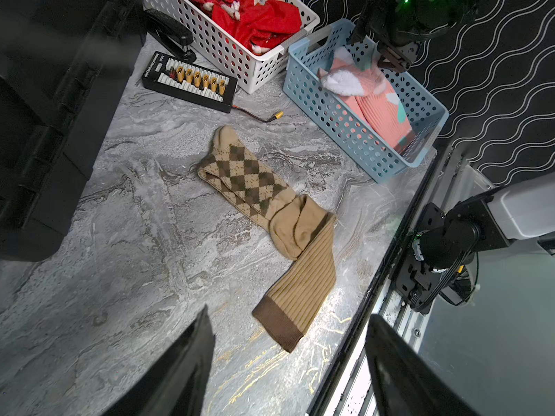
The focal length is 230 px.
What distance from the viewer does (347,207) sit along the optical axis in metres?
0.41

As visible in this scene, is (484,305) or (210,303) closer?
(210,303)

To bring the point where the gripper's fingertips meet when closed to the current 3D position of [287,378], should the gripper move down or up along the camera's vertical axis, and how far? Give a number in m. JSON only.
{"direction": "down", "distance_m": 0.150}

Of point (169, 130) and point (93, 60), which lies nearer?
point (93, 60)

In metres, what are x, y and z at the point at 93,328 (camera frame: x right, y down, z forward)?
(-0.199, 0.123, 0.272)

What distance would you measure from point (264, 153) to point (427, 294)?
13.67 inches

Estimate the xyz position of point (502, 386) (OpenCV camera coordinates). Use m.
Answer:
(0.353, 0.260, 0.355)

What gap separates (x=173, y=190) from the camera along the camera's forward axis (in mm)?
344

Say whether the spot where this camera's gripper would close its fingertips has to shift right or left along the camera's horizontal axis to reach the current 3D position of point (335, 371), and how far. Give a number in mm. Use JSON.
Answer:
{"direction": "right", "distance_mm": 73}

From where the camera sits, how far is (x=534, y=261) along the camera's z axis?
46.9 cm

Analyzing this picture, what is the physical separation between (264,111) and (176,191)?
0.21m

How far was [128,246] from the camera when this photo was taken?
1.005 feet

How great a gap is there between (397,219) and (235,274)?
1.004 feet

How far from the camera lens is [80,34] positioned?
0.823 feet

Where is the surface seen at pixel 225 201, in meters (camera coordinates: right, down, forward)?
(-0.076, -0.010, 0.357)

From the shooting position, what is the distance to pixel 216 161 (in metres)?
0.35

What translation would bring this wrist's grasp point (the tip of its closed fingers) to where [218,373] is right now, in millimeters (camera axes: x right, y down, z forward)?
(-74, 134, 187)

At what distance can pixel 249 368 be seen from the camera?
29.2 centimetres

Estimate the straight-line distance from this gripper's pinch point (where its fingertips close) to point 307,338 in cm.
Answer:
25.3

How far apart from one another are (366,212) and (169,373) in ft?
1.30

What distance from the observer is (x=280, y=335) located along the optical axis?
306mm

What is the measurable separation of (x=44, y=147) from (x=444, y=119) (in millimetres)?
579

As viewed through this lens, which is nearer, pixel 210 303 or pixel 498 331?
pixel 210 303

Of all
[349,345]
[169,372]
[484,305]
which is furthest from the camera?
[484,305]

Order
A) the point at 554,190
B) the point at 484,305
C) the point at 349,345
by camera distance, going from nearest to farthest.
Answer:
the point at 554,190
the point at 349,345
the point at 484,305

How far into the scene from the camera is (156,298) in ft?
0.97

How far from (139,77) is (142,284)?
1.031 feet
